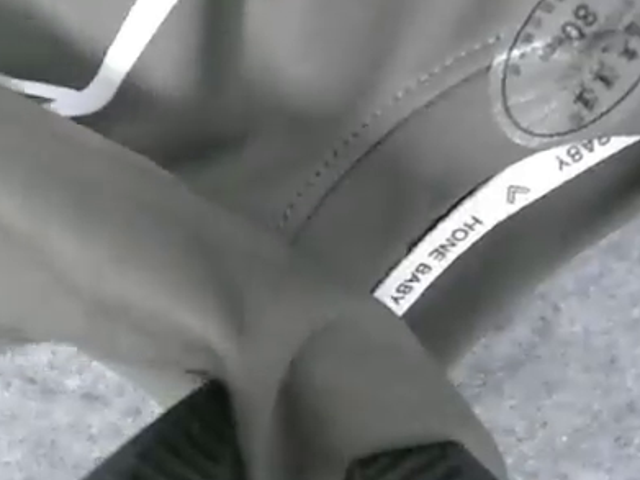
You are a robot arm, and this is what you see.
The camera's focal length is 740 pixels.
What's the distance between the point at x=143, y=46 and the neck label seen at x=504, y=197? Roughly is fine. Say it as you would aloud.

Eighty millimetres.

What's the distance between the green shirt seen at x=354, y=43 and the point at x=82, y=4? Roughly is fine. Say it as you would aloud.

Fifty-two millimetres.

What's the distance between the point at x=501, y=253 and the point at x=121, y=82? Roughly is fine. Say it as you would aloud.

Eighty-seven millimetres.

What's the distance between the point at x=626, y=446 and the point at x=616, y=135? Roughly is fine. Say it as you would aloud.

Eighty-one millimetres.

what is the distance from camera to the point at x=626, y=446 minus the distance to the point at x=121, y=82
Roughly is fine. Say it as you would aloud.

Forty millimetres.

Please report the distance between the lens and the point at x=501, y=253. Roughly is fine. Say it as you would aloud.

One hundred sixty-three millimetres.

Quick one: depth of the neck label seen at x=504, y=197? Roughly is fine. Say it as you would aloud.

One hundred fifty-eight millimetres.

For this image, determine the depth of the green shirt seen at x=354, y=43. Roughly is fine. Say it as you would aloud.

One hundred forty-five millimetres.

